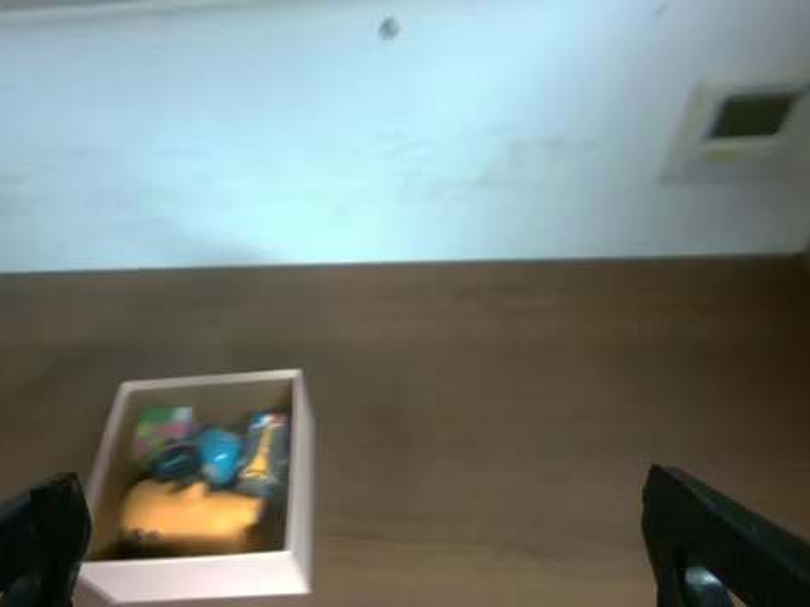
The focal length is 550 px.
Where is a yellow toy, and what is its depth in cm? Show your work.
Pixel: (194, 520)
Edges: (123, 506), (255, 523)
Span in pixels = √((255 - 123)² + (523 - 506)²) = 133 px
Physical span ≈ 12.8 cm
Depth = focal length · physical span / span in pixels = 550 · 12.8 / 133 = 52.9 cm
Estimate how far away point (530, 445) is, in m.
0.596
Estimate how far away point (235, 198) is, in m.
0.755
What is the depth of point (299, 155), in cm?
70.4
